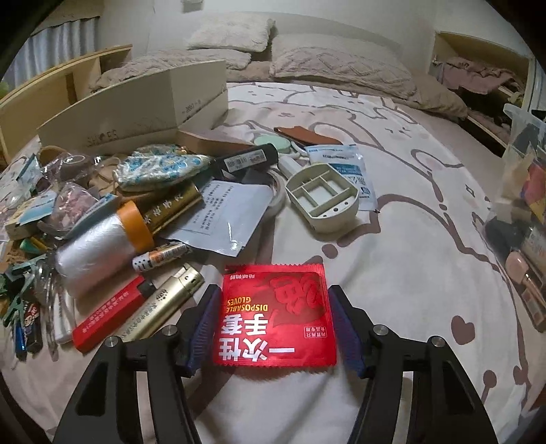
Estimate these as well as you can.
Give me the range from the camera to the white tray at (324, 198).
Approx. 17.5 cm.
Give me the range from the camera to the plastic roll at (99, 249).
Approx. 10.5 cm.
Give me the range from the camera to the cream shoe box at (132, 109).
Approx. 16.7 cm.
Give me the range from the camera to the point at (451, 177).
Approx. 28.1 cm.
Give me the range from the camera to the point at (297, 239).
Approx. 16.2 cm.
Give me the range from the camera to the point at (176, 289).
Approx. 11.9 cm.
